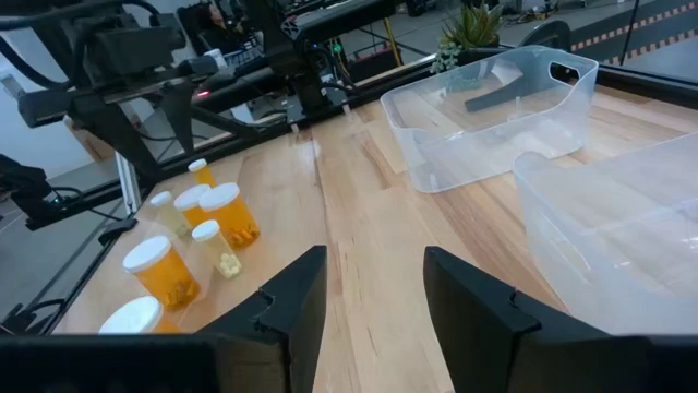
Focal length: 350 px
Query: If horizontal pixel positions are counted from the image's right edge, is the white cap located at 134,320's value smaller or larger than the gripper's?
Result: larger
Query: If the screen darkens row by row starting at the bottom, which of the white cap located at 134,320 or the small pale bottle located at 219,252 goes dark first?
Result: the white cap
